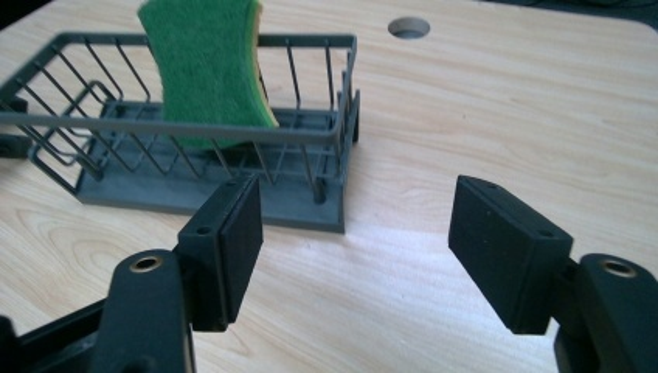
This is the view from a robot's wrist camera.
How far apart are the spot at (x=72, y=233) and the green sponge at (x=208, y=66) in real space, point to point? Use millimeters.
Answer:
185 millimeters.
How far apart are the spot at (x=48, y=244) and the spot at (x=114, y=213) in real space, point to point? Use millimeters.
Answer:
52 millimeters.
How far apart are the spot at (x=75, y=303) and the spot at (x=536, y=257) in real space, point to point? Use millimeters.
Answer:
287 millimeters.
How far apart are the spot at (x=53, y=317) and the spot at (x=576, y=283) in real space, point to point? Use millimeters.
Answer:
301 millimeters.
Tell me the distance from the camera to the green sponge at (x=208, y=66). Use millimeters.
Answer:
212 millimeters.
Range to the spot at (x=114, y=213)? Use millimeters.
Answer:
279 millimeters.
What's the distance to the spot at (x=53, y=317) from the camera position? Use millimeters.
Answer:
233 millimeters.
